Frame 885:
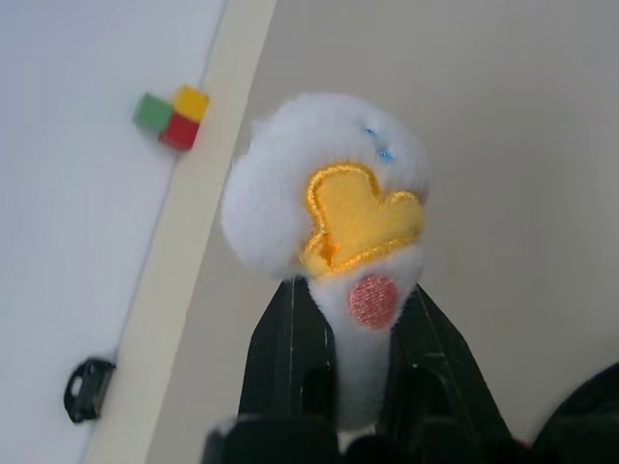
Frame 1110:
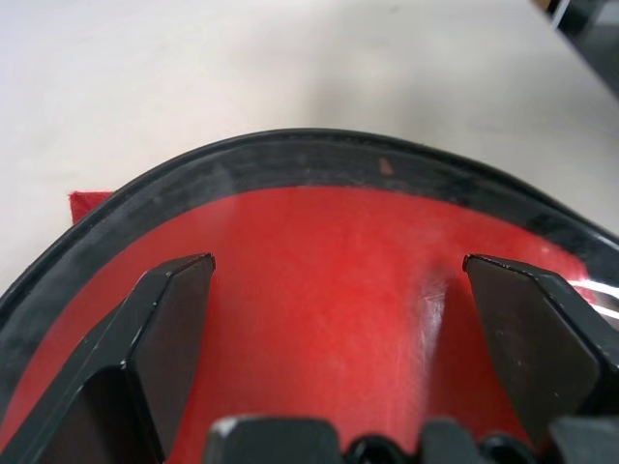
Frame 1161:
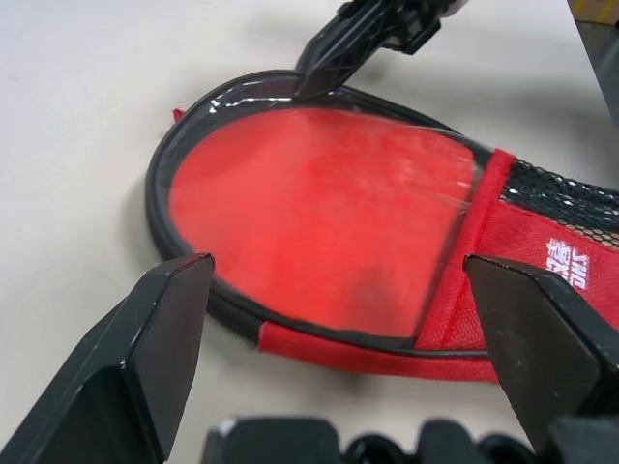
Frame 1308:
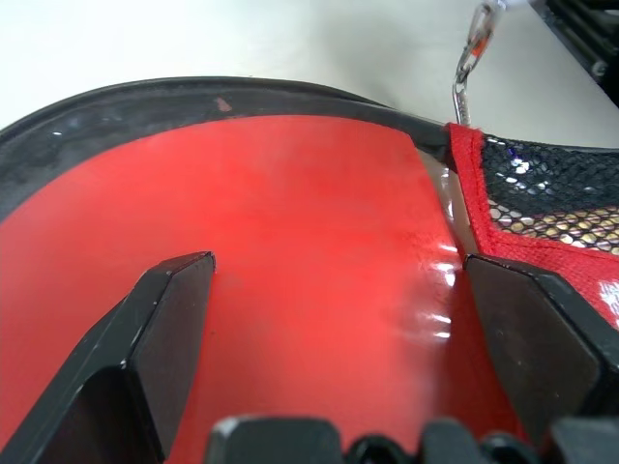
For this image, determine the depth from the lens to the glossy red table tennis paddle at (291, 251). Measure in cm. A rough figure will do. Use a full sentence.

The camera is separated from the glossy red table tennis paddle at (291, 251) by 11 cm.

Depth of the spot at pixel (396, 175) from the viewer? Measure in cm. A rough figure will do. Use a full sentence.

The range from the camera to the spot at pixel (396, 175) is 12 cm.

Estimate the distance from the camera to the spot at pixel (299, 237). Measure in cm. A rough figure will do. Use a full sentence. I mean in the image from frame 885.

The distance between the lens and the spot at pixel (299, 237) is 7 cm.

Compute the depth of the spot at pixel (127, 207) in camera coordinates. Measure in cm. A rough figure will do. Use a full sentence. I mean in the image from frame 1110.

The spot at pixel (127, 207) lies at roughly 12 cm from the camera.

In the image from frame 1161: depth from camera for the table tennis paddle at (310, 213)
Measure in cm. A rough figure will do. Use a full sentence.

The distance between the lens and the table tennis paddle at (310, 213) is 17 cm.

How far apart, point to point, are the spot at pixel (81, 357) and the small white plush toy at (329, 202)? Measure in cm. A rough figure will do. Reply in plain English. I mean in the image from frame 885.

Straight-line distance, the spot at pixel (81, 357) to the small white plush toy at (329, 202): 69 cm.

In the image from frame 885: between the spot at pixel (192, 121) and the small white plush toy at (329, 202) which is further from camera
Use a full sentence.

As for the spot at pixel (192, 121) and the small white plush toy at (329, 202), the farther away is the spot at pixel (192, 121).

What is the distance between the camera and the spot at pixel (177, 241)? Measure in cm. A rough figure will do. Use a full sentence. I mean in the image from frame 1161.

As far as I can tell, the spot at pixel (177, 241) is 15 cm from the camera.

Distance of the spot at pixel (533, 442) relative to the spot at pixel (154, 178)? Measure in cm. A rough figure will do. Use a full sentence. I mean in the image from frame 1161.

A straight line from the spot at pixel (154, 178) to the spot at pixel (533, 442) would be 16 cm long.

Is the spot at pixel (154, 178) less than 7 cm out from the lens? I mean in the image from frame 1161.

no

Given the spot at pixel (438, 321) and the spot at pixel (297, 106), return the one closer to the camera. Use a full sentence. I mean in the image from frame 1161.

Measured from the camera, the closer of the spot at pixel (438, 321) and the spot at pixel (297, 106) is the spot at pixel (438, 321).

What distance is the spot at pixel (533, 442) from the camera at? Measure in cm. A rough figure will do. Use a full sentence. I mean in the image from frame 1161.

The distance between the lens and the spot at pixel (533, 442) is 7 cm.

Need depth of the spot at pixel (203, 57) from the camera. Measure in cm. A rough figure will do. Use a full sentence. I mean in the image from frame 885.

The z-distance from the camera to the spot at pixel (203, 57) is 70 cm.

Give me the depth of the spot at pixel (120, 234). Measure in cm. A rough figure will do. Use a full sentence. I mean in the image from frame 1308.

The z-distance from the camera to the spot at pixel (120, 234) is 11 cm.

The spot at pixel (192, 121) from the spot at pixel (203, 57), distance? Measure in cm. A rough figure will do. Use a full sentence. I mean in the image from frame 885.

The actual distance between the spot at pixel (192, 121) and the spot at pixel (203, 57) is close to 16 cm.

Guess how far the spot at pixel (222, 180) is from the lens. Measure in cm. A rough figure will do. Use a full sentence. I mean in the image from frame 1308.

The camera sees the spot at pixel (222, 180) at a depth of 12 cm.

